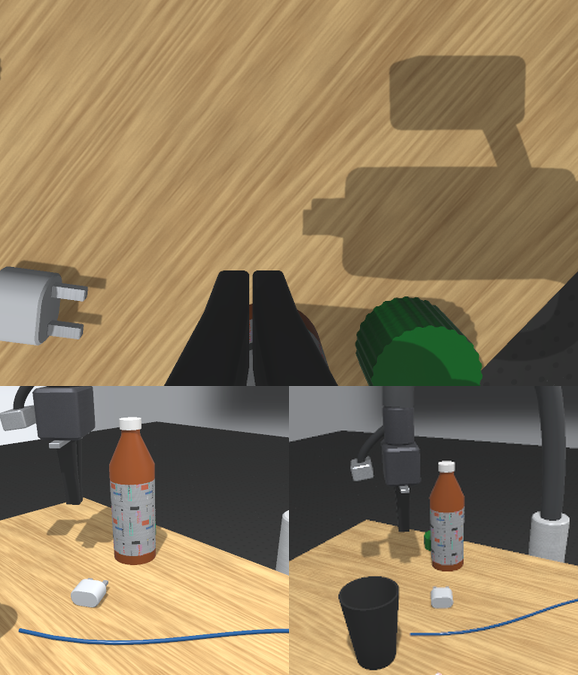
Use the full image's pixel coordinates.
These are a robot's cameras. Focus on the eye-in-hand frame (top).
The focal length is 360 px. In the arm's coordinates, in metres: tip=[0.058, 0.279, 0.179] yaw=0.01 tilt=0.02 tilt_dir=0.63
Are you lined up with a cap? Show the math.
Cap: at (416, 349)
Going straight down, the gripper lands at: (248, 213)
Error right in the picture ≈ 0.086 m
Error up in the picture ≈ -0.064 m
Picture right, in the arm's axes = (cos(yaw), sin(yaw)) = (cos(0.01), sin(0.01)) = (1.000, 0.010)
Picture up, in the arm's axes = (-sin(yaw), cos(yaw)) = (-0.010, 1.000)
Move = error right × picture right + error up × picture up = 0.086 × (1.000, 0.010) + (-0.064) × (-0.010, 1.000) = (0.087, -0.063) m
Target = tip + move = (0.058, 0.279) + (0.087, -0.063) = (0.145, 0.216) m
Distance to move = √(0.087² + (-0.063)²) = 0.107 m
Lined up (within 0.02 m)? 0.107 ≥ 0.02, so no
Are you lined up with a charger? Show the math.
Charger: at (27, 307)
Going straight down, the gripper lands at: (248, 213)
Error right in the picture ≈ -0.111 m
Error up in the picture ≈ -0.041 m
Picture right, in the arm's axes = (cos(yaw), sin(yaw)) = (cos(0.01), sin(0.01)) = (1.000, 0.010)
Picture up, in the arm's axes = (-sin(yaw), cos(yaw)) = (-0.010, 1.000)
Move = error right × picture right + error up × picture up = -0.111 × (1.000, 0.010) + (-0.041) × (-0.010, 1.000) = (-0.111, -0.042) m
Target = tip + move = (0.058, 0.279) + (-0.111, -0.042) = (-0.053, 0.237) m
Distance to move = √((-0.111)² + (-0.042)²) = 0.119 m
Lined up (within 0.02 m)? 0.119 ≥ 0.02, so no
